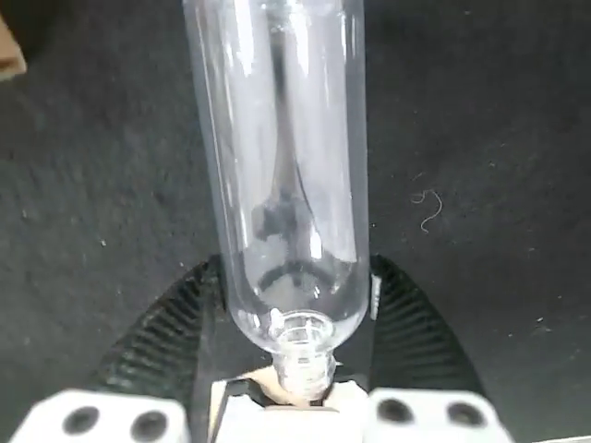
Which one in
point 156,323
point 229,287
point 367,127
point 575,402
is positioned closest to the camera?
point 156,323

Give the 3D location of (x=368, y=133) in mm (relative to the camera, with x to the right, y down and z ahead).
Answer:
(27, -29, 144)

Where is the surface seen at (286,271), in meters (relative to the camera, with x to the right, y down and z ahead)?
(-0.001, 0.015, 0.116)

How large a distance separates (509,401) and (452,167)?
0.429 ft

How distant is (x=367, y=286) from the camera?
0.403 ft

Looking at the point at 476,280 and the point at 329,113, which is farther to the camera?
the point at 476,280

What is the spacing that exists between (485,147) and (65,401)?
13.9 cm

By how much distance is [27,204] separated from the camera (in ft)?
0.546

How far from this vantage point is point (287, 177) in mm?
110

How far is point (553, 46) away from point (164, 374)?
14.1cm

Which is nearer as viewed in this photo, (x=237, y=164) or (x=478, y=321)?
(x=237, y=164)

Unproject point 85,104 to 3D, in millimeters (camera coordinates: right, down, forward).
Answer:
(-71, -39, 145)

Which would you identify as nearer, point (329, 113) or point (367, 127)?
point (329, 113)

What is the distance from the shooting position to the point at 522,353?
18.9 centimetres

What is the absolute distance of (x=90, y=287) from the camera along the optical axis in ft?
0.609

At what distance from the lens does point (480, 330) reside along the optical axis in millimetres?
184

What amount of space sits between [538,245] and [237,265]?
0.384 feet

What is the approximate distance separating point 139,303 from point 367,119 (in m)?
0.127

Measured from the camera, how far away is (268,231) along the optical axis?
11.5 centimetres

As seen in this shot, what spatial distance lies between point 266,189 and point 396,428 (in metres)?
0.063

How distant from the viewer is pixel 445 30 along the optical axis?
12.7 centimetres

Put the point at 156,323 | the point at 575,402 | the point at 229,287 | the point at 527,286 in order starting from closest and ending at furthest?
the point at 156,323
the point at 229,287
the point at 527,286
the point at 575,402

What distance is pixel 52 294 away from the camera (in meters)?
0.189
